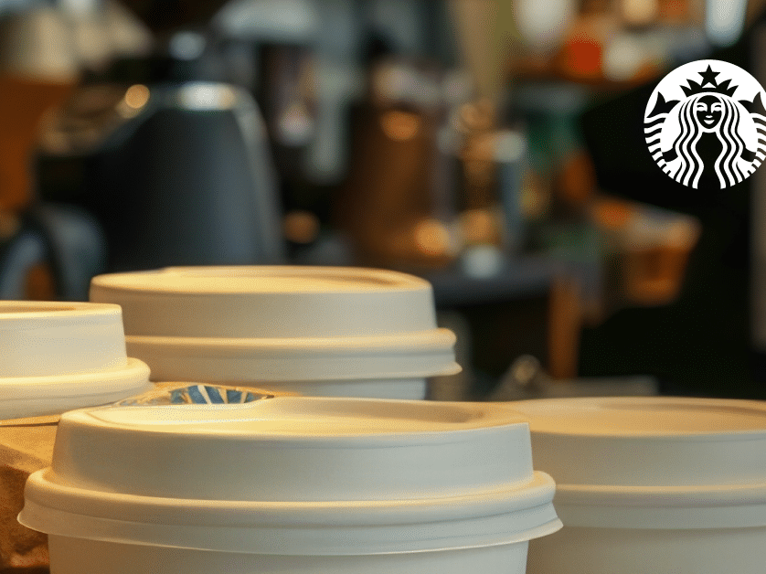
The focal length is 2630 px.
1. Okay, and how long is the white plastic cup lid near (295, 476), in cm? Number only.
9.4
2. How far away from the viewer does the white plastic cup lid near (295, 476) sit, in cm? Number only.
47.5
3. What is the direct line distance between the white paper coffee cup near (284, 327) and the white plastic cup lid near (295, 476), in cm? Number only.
9.7
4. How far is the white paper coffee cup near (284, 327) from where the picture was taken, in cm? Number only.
56.5
